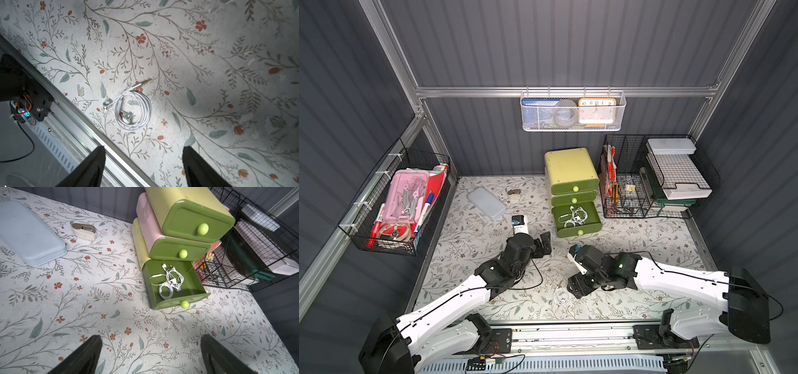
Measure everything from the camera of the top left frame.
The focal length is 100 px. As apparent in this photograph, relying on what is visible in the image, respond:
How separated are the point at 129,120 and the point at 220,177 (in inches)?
5.63

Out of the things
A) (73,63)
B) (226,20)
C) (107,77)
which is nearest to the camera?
(226,20)

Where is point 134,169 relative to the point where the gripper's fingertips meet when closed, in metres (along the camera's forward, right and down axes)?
(0.105, -0.021, 0.089)

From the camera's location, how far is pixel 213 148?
0.513 ft

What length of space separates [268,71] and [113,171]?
0.966ft

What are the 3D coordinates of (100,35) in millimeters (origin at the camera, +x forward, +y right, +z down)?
(200, -84, -100)

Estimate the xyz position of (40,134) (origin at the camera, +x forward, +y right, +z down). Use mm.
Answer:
(275, -273, 106)

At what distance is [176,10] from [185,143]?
7.62 inches

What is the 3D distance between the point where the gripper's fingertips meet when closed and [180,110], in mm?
94

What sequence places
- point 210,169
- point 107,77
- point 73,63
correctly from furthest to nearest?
1. point 73,63
2. point 107,77
3. point 210,169

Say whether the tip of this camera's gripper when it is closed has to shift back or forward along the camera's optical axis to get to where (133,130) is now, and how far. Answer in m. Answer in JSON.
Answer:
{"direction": "forward", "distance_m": 0.085}

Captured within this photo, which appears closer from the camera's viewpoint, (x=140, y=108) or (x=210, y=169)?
(x=210, y=169)

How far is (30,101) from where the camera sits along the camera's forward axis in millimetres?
257

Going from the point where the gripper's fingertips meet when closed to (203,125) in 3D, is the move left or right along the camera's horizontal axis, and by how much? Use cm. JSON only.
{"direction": "right", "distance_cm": 8.8}

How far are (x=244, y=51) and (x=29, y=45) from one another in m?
0.441

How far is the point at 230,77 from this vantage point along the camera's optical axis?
145 millimetres

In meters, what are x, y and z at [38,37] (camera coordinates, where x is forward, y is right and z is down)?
(0.250, -0.254, -0.121)

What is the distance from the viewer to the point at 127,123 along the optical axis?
0.627ft

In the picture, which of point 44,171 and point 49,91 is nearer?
point 49,91

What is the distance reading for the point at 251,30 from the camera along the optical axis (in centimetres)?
13.5

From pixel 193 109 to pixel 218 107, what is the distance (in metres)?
0.034

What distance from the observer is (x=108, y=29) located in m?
0.194

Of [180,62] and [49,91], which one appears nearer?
[180,62]

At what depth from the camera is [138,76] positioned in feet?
0.604

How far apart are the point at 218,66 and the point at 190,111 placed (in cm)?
7.2

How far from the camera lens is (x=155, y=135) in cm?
18.2

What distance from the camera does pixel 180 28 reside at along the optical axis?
0.524ft
